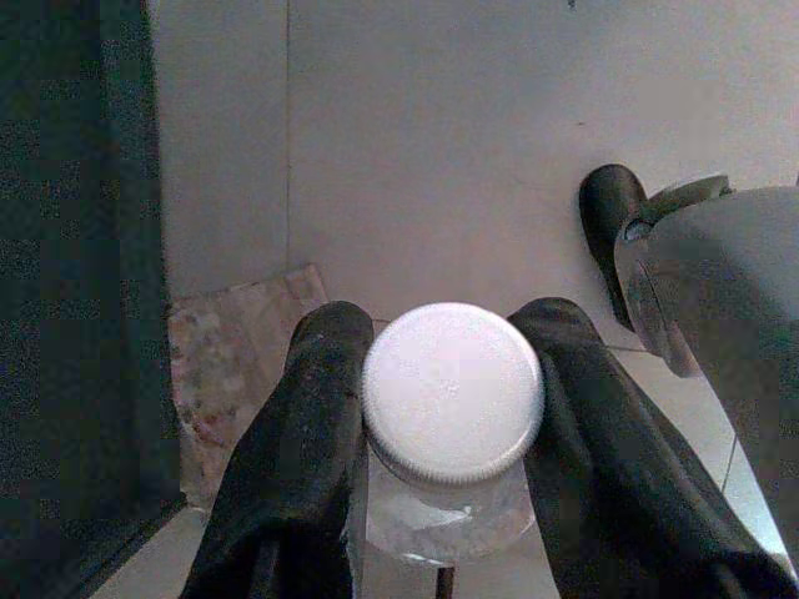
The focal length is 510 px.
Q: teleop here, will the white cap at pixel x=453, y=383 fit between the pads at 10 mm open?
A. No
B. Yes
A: A. No
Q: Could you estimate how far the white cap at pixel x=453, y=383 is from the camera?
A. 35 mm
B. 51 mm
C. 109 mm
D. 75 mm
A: D. 75 mm
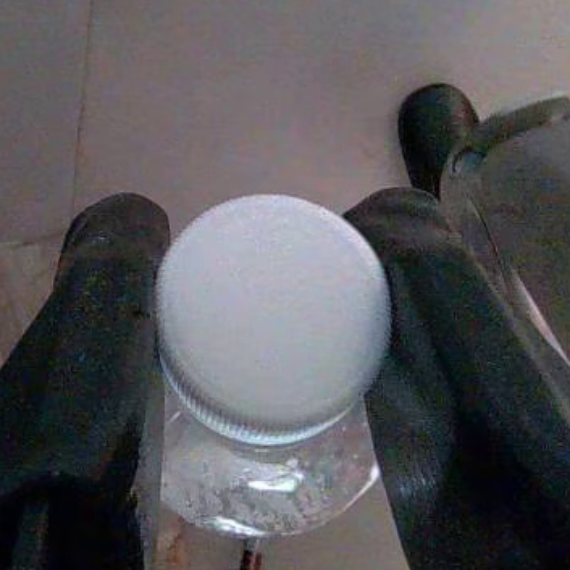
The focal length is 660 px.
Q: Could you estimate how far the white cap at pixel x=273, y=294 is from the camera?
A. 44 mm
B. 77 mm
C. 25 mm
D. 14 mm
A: B. 77 mm
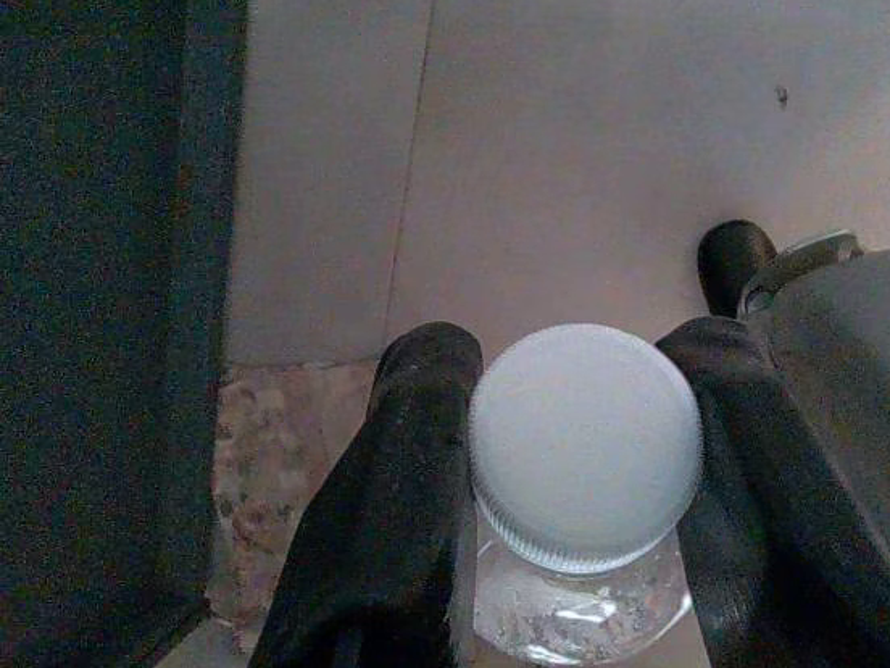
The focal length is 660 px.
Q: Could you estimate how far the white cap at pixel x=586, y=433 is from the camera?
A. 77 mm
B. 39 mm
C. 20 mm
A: A. 77 mm
